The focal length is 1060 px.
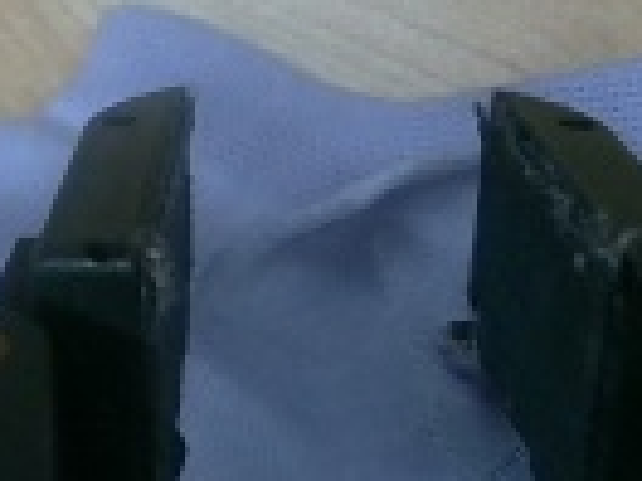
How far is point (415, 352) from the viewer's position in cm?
10.4

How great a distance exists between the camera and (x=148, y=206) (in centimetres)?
7.8

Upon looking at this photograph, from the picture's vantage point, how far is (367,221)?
109 mm

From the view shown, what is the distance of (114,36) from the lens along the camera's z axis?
0.13 m

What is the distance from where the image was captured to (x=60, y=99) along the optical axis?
13.0cm

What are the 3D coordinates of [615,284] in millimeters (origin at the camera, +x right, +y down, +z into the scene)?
(20, 3, 74)

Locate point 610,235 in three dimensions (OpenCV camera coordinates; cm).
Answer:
(2.0, -0.1, 7.6)

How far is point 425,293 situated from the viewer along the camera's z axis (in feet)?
0.35

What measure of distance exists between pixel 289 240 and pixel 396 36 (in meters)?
0.04

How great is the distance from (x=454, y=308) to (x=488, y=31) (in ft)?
0.14

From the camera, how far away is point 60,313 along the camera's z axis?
0.237 feet

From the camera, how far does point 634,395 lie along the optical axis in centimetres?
7.5

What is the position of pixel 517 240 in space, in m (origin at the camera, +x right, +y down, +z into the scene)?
(0.016, 0.000, 0.089)

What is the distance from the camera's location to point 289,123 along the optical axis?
4.48 inches
